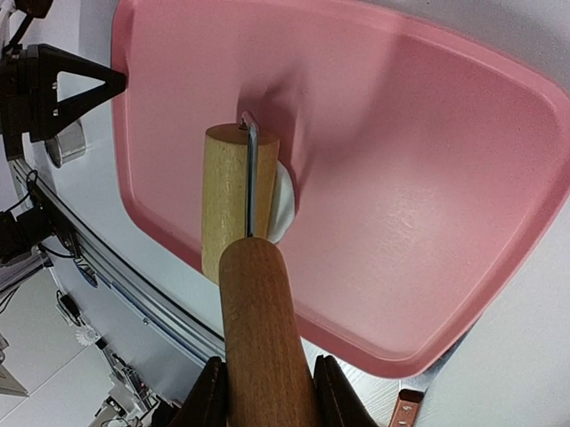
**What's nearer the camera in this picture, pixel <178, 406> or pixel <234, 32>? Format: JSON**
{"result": "pixel <234, 32>"}

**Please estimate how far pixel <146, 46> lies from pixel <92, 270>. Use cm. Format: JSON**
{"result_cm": 42.9}

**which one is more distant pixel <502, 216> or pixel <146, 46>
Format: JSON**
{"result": "pixel <146, 46>"}

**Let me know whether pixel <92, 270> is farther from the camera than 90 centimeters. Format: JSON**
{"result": false}

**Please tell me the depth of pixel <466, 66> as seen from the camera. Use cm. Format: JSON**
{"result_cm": 10.7}

